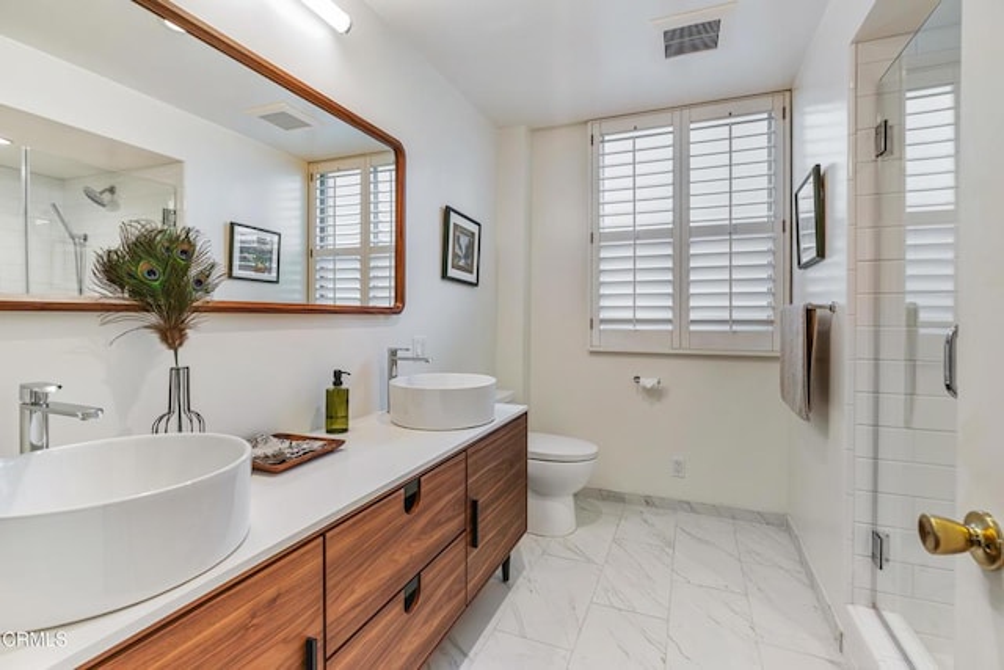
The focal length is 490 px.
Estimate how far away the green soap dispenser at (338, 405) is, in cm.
155.3
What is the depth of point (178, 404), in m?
1.125
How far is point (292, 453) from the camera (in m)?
1.254
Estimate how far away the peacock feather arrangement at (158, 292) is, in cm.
106.2
